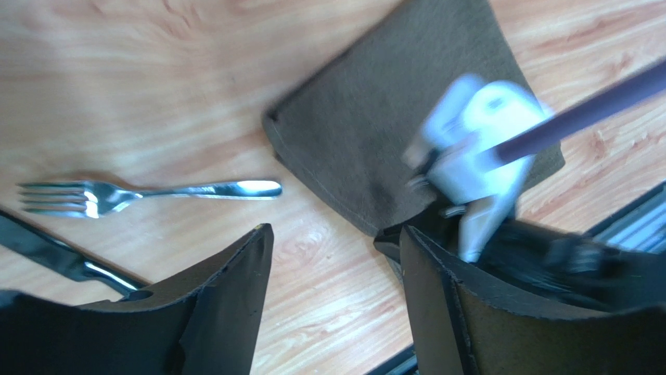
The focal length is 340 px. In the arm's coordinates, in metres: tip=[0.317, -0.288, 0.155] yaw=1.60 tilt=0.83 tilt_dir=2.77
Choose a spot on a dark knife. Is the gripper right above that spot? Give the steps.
Dark knife: at (24, 238)
Going straight down, the gripper lands at: (272, 193)
Gap right in the image ≈ -0.160 m
Gap up in the image ≈ -0.021 m
Image right, in the arm's axes = (cos(yaw), sin(yaw)) = (cos(1.60), sin(1.60)) = (-0.029, 1.000)
Image up, in the arm's axes = (-sin(yaw), cos(yaw)) = (-1.000, -0.029)
Move = gap right * image right + gap up * image up = -0.160 * (-0.029, 1.000) + (-0.021) * (-1.000, -0.029) = (0.026, -0.159) m
Target = tip + move = (0.317, -0.288) + (0.026, -0.159) = (0.343, -0.447) m
Length of the move = sqrt(0.026^2 + (-0.159)^2) = 0.161 m
Lined up (within 0.02 m)? 0.161 >= 0.02, so no
